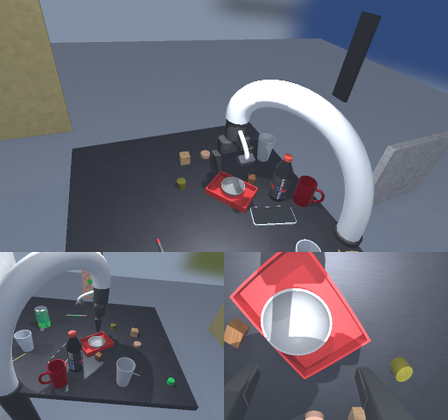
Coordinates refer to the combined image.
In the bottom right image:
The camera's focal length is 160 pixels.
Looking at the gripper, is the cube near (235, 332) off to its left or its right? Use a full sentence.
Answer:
From the hand's current position, the cube near (235, 332) is to the left.
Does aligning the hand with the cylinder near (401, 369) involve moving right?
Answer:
Yes.
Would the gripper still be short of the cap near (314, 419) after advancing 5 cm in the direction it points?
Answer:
Yes.
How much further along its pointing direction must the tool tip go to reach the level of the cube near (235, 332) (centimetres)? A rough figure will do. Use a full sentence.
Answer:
Counting only the direction the gripper points, the cube near (235, 332) is ahead of the jaw tips by 9 cm.
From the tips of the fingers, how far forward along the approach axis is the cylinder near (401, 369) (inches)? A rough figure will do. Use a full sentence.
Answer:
Along where the gripper points, the separation between its tips and the cylinder near (401, 369) is 3 in.
